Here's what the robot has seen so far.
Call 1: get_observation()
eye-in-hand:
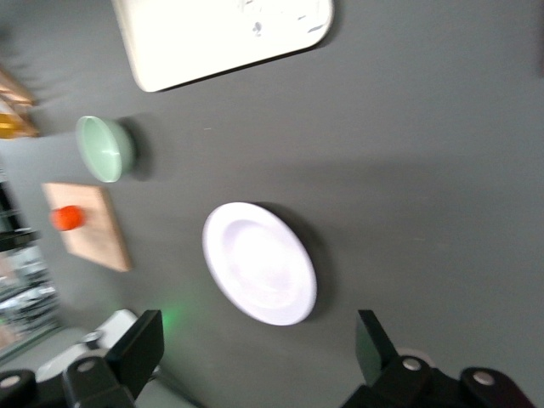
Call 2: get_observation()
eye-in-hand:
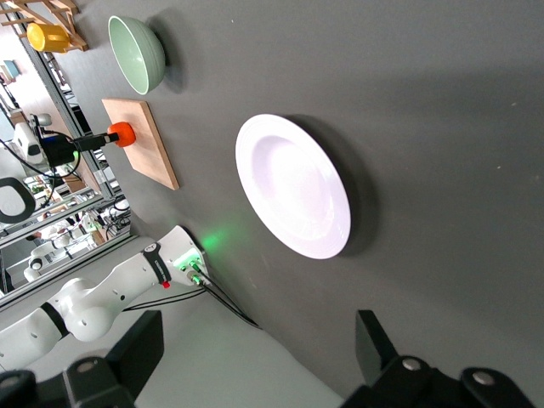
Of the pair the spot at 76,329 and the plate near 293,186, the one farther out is the spot at 76,329.
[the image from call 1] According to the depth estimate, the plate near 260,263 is 56 cm from the camera.
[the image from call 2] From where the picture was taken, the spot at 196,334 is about 97 cm away.
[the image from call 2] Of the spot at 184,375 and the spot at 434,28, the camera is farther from the spot at 184,375.
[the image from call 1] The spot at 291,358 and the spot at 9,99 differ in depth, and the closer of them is the spot at 291,358.
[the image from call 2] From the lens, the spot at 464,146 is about 28 cm away.
